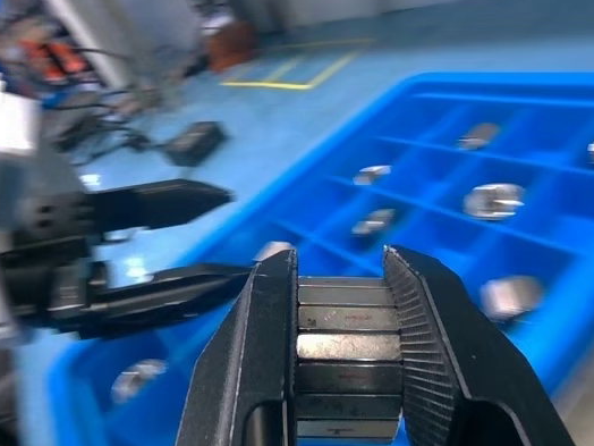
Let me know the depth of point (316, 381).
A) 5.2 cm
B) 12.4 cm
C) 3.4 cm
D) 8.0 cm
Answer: D
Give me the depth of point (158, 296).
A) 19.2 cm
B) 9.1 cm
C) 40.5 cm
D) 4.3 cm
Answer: A
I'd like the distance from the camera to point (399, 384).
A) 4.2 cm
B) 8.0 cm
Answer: B
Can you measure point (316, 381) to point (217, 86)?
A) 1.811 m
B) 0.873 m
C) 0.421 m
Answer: B
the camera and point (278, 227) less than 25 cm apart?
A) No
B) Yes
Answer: A
